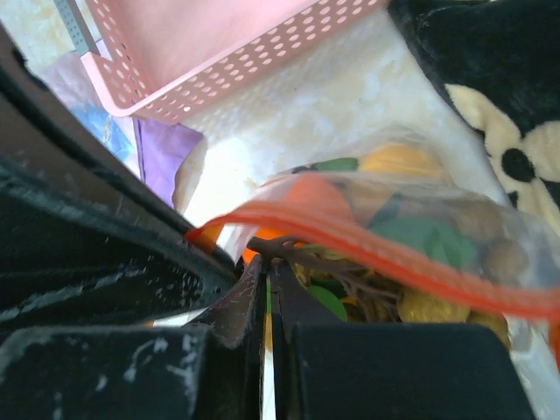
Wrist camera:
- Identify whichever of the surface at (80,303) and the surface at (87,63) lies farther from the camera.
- The surface at (87,63)
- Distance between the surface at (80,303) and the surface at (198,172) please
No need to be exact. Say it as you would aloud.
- Twenty-eight centimetres
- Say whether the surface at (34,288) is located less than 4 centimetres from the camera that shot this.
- No
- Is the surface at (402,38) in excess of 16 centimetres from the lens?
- Yes
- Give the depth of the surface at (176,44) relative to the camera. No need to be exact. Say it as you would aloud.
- Thirty-five centimetres
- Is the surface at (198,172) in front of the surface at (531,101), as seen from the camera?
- No
